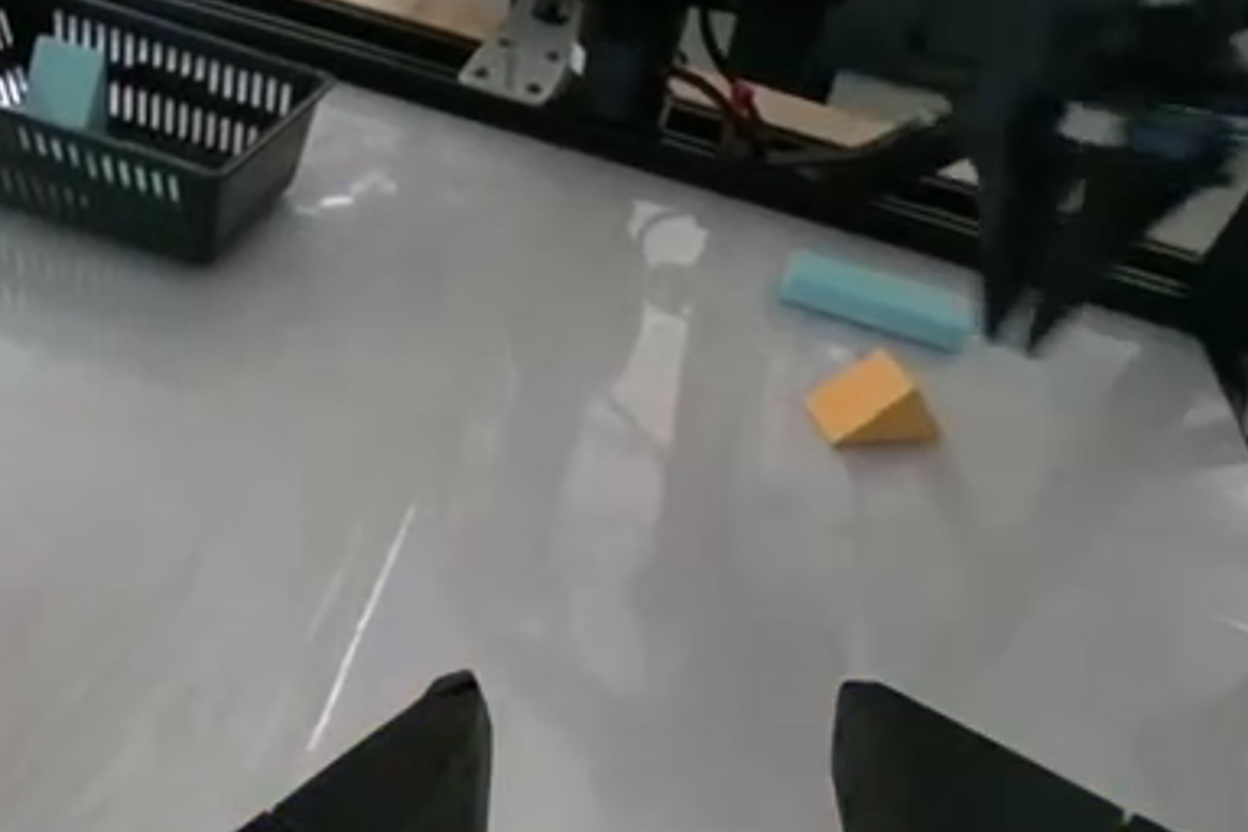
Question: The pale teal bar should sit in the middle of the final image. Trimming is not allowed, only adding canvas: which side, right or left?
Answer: Right

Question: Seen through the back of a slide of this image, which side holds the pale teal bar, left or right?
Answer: Left

